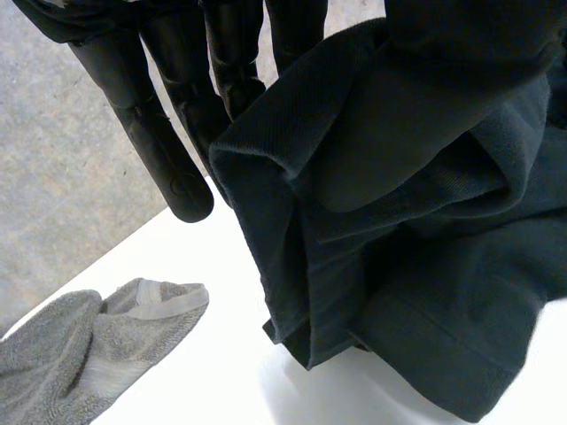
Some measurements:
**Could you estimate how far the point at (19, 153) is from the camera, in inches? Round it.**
22 in

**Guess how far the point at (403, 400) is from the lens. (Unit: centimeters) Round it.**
21 cm

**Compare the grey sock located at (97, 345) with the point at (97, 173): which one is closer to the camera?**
the grey sock located at (97, 345)

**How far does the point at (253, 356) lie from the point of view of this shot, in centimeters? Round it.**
29 cm

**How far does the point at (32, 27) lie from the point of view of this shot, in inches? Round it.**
20 in

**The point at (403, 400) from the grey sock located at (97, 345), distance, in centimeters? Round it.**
32 cm

